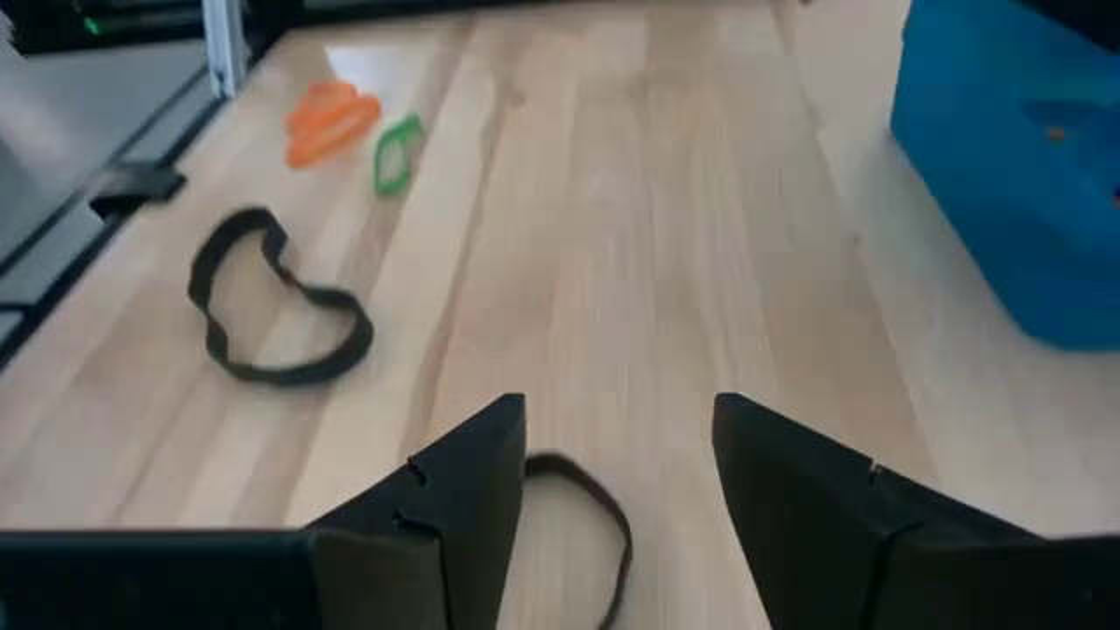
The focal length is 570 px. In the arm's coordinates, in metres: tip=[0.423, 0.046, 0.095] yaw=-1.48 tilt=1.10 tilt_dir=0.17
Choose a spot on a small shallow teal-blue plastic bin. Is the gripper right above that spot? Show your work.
Small shallow teal-blue plastic bin: pixel (1005, 123)
Going straight down, the gripper lands at: (640, 583)
Offset right in the image ≈ 0.153 m
Offset up in the image ≈ 0.141 m
Image right, in the arm's axes = (cos(yaw), sin(yaw)) = (cos(-1.48), sin(-1.48)) = (0.091, -0.996)
Image up, in the arm's axes = (-sin(yaw), cos(yaw)) = (0.996, 0.091)
Move = offset right * image right + offset up * image up = 0.153 * (0.091, -0.996) + 0.141 * (0.996, 0.091) = (0.154, -0.140) m
New position = tip + move = (0.423, 0.046) + (0.154, -0.140) = (0.577, -0.094) m
Length of the move = sqrt(0.154^2 + (-0.140)^2) = 0.208 m
Lined up (within 0.02 m)? 0.208 >= 0.02, so no
